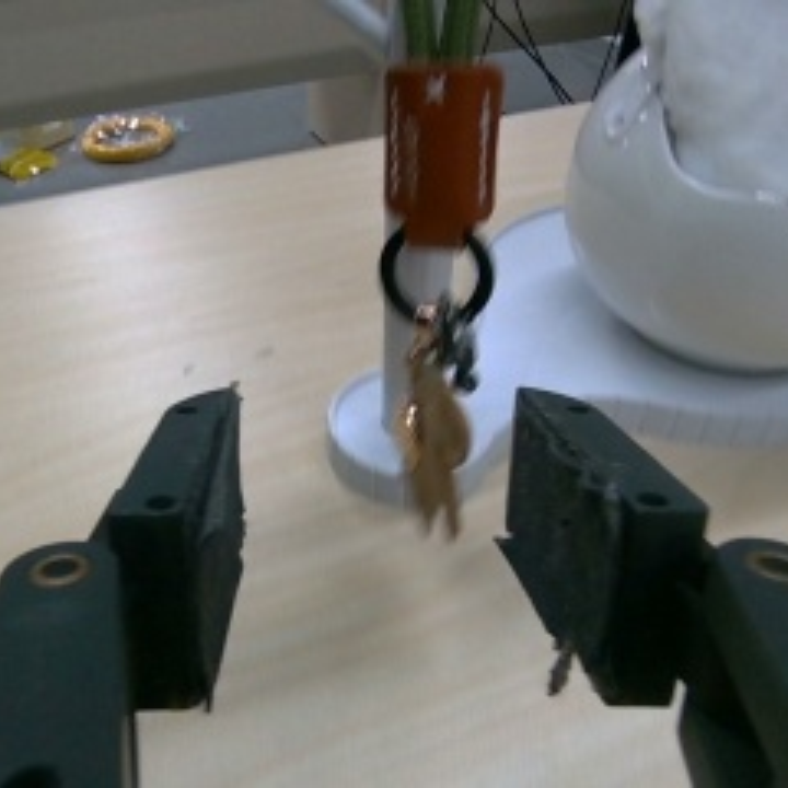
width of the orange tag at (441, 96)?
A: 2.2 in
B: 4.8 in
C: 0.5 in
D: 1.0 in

D

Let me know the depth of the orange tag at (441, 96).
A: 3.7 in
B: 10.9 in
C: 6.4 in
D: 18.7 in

C

